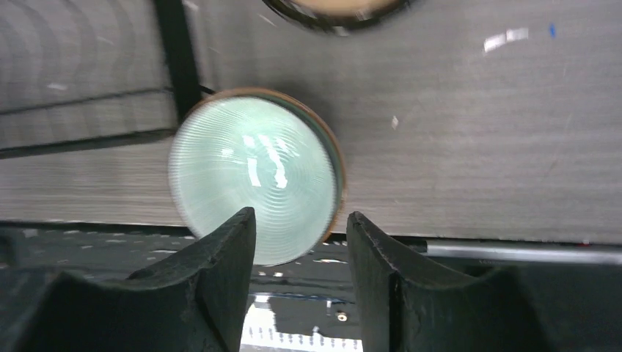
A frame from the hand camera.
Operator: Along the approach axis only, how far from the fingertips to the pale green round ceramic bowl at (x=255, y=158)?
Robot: 0.086 m
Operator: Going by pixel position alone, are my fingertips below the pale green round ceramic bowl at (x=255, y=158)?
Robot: yes
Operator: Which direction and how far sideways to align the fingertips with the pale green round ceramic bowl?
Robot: 0.036 m to the left
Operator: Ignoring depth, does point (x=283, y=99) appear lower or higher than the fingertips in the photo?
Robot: higher
